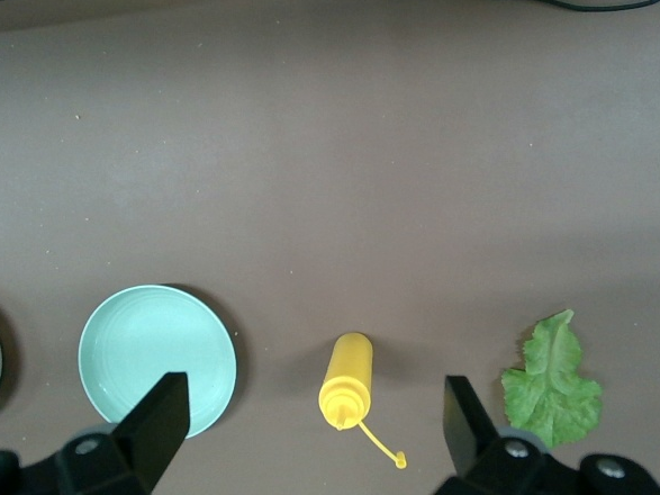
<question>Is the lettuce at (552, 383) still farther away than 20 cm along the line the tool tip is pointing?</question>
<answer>yes</answer>
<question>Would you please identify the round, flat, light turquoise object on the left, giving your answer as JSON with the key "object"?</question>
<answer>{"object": "plate"}</answer>
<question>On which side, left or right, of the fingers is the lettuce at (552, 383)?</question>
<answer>right</answer>
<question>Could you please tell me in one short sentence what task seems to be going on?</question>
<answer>The robot seems to be getting ready to handle food-related items on a table, though the exact task isn't clear.</answer>
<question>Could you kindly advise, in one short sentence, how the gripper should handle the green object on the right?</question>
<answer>Pinch the leaf gently near its stem so that it doesn't tear or get crushed.</answer>
